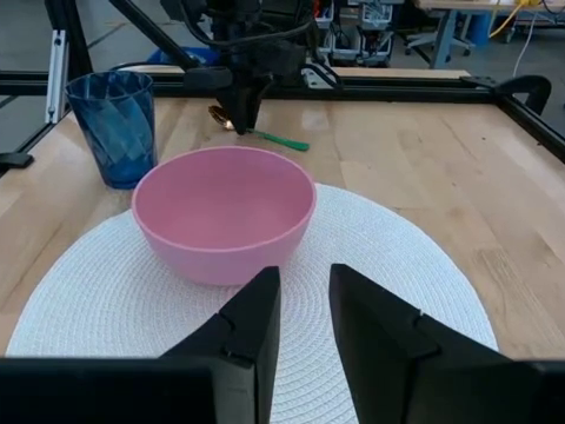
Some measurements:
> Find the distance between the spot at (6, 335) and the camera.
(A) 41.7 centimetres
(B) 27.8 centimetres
B
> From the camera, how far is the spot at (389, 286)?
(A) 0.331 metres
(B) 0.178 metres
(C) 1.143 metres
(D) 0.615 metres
A
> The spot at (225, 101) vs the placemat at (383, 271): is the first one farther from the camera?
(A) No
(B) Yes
B
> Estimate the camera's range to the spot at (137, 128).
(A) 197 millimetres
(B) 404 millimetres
B
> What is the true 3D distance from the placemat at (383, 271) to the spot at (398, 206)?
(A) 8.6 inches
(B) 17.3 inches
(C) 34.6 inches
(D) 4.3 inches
D
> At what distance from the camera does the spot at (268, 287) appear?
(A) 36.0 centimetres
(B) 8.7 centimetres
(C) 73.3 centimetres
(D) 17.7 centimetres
B
